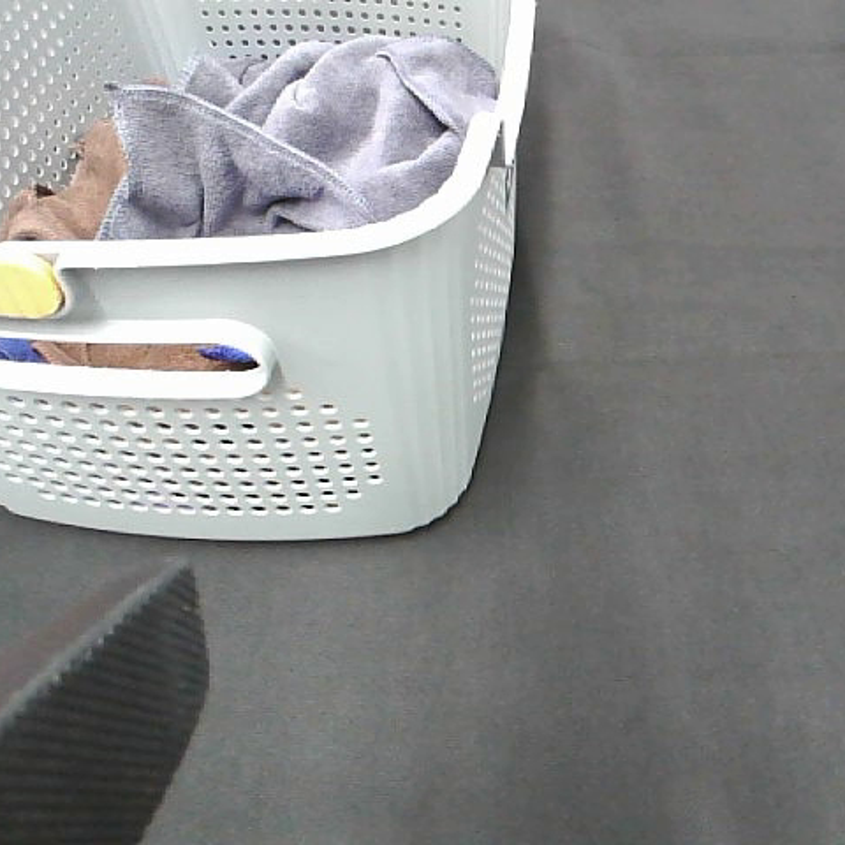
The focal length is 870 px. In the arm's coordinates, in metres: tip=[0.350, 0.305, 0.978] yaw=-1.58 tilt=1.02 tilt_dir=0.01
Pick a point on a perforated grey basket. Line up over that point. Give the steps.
Perforated grey basket: at (298, 423)
Going straight down, the gripper lands: below the image
Offset right in the image ≈ -0.091 m
Offset up in the image ≈ 0.139 m
Image right, in the arm's axes = (cos(yaw), sin(yaw)) = (cos(-1.58), sin(-1.58)) = (-0.009, -1.000)
Image up, in the arm's axes = (-sin(yaw), cos(yaw)) = (1.000, -0.009)
Move = offset right * image right + offset up * image up = -0.091 * (-0.009, -1.000) + 0.139 * (1.000, -0.009) = (0.140, 0.090) m
Target = tip + move = (0.350, 0.305) + (0.140, 0.090) = (0.490, 0.395) m
Distance to move = sqrt(0.140^2 + 0.090^2) = 0.166 m
Lined up before the move (within 0.02 m)? 0.166 >= 0.02, so no
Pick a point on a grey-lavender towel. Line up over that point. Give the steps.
Grey-lavender towel: at (315, 132)
Going straight down, the gripper lands: below the image
Offset right in the image ≈ -0.122 m
Offset up in the image ≈ 0.350 m
Image right, in the arm's axes = (cos(yaw), sin(yaw)) = (cos(-1.58), sin(-1.58)) = (-0.009, -1.000)
Image up, in the arm's axes = (-sin(yaw), cos(yaw)) = (1.000, -0.009)
Move = offset right * image right + offset up * image up = -0.122 * (-0.009, -1.000) + 0.350 * (1.000, -0.009) = (0.351, 0.119) m
Target = tip + move = (0.350, 0.305) + (0.351, 0.119) = (0.701, 0.424) m
Distance to move = sqrt(0.351^2 + 0.119^2) = 0.371 m
Lined up before the move (within 0.02 m)? 0.371 >= 0.02, so no
